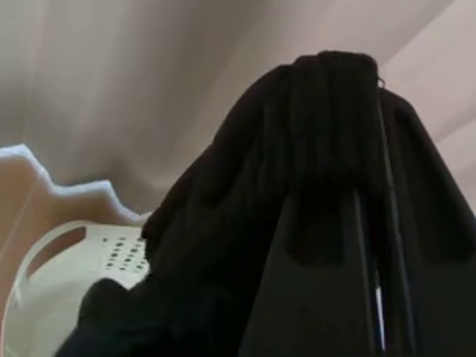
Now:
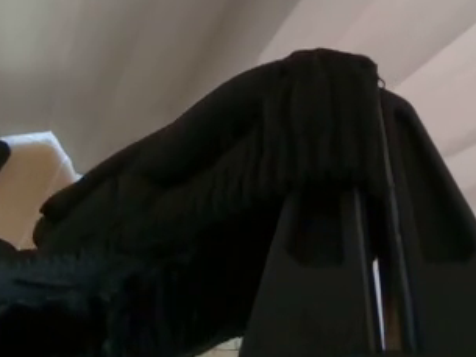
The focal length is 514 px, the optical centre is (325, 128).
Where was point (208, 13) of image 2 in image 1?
[175, 15]
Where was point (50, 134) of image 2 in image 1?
[24, 147]
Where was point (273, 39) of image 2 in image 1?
[246, 36]
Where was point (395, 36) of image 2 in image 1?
[363, 30]
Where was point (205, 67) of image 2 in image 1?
[176, 70]
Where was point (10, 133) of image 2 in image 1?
out of view
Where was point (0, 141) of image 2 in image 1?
out of view
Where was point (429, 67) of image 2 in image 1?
[399, 60]
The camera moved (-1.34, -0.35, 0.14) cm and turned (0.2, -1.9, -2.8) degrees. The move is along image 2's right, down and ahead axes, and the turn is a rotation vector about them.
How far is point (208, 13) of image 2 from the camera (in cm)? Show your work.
Same point in image 1: (175, 15)
Lens distortion: small
Without the rotation = (175, 15) rotated by (-0.2, 1.9, 2.8) degrees = (199, 11)
Parallax in x = 199 - 208 = -9 px, too small to triangulate
Depth ≈ 68.7 cm
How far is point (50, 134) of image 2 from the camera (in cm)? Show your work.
Same point in image 1: (24, 147)
Lens distortion: small
Without the rotation = (24, 147) rotated by (-0.2, 1.9, 2.8) degrees = (46, 134)
Parallax in x = 46 - 50 = -4 px, too small to triangulate
Depth ≈ 117.1 cm
